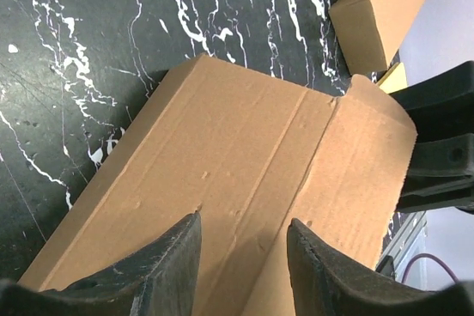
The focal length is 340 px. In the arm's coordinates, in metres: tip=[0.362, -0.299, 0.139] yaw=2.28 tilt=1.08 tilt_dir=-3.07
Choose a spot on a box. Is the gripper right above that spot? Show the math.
Box: pixel (377, 9)
Spot straight below the gripper: (215, 218)
Gap right in the image ≈ 0.284 m
Gap up in the image ≈ 0.195 m
Image right, in the arm's axes = (cos(yaw), sin(yaw)) = (cos(2.28), sin(2.28)) = (-0.651, 0.759)
Image up, in the arm's axes = (-sin(yaw), cos(yaw)) = (-0.759, -0.651)
Move = gap right × image right + gap up × image up = 0.284 × (-0.651, 0.759) + 0.195 × (-0.759, -0.651) = (-0.333, 0.089) m
New position = tip + move = (0.362, -0.299) + (-0.333, 0.089) = (0.029, -0.210) m
Distance to move = √((-0.333)² + 0.089²) = 0.345 m
Lined up (within 0.02 m)? 0.345 ≥ 0.02, so no
